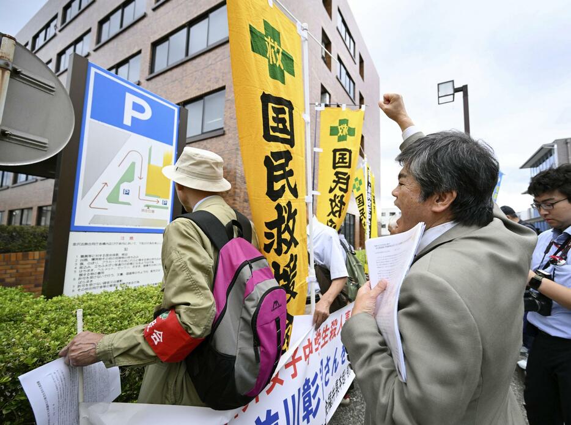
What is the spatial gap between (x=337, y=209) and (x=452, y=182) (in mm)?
3851

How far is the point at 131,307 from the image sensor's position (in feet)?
7.48

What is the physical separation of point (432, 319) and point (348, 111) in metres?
4.50

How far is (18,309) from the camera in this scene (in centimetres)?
205

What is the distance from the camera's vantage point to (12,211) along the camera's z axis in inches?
686

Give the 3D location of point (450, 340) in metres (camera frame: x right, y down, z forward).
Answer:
(0.44, 0.35, 0.76)

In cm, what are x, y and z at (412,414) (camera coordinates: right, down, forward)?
(36, 57, 80)

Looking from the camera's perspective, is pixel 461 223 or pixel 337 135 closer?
pixel 461 223

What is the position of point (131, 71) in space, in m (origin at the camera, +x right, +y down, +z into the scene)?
(-6.61, -6.06, 12.14)

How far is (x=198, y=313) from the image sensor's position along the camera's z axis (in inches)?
45.7

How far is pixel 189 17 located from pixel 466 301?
479 inches

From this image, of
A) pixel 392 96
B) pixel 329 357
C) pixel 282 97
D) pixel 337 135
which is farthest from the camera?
pixel 337 135

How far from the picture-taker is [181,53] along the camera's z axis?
10.4 meters

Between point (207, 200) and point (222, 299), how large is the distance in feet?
2.04

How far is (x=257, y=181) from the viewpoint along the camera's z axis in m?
1.89

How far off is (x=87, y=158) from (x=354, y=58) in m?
18.4

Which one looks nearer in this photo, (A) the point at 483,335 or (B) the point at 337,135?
(A) the point at 483,335

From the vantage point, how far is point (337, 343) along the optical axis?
2.79 meters

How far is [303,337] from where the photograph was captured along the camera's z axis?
6.82 ft

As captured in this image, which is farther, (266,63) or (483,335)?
(266,63)

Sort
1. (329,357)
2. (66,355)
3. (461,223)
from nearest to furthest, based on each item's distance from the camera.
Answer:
(461,223)
(66,355)
(329,357)

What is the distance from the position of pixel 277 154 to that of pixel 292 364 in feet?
4.74

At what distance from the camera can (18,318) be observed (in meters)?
1.96
